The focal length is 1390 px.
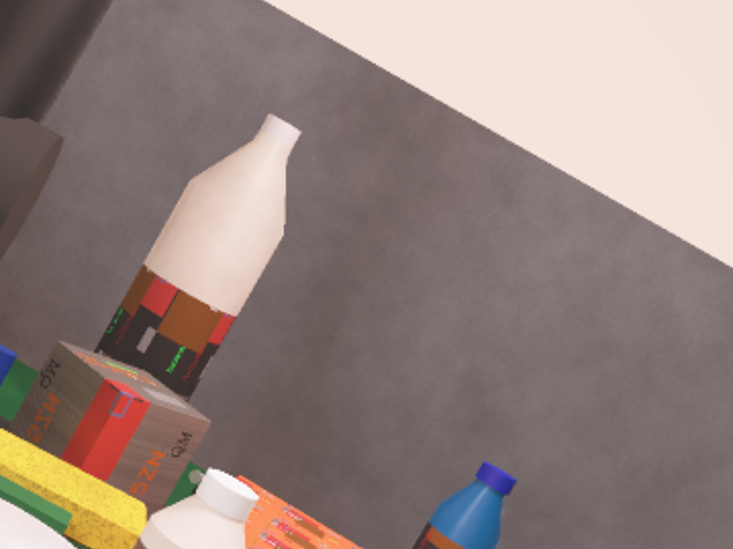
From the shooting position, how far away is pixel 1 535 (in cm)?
73.4

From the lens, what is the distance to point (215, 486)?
70.1cm

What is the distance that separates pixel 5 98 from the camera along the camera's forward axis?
0.779 metres

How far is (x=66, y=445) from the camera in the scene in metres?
0.935

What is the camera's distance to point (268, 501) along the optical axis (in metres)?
1.010

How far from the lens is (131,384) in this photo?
962 mm

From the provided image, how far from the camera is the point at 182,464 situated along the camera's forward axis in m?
0.994
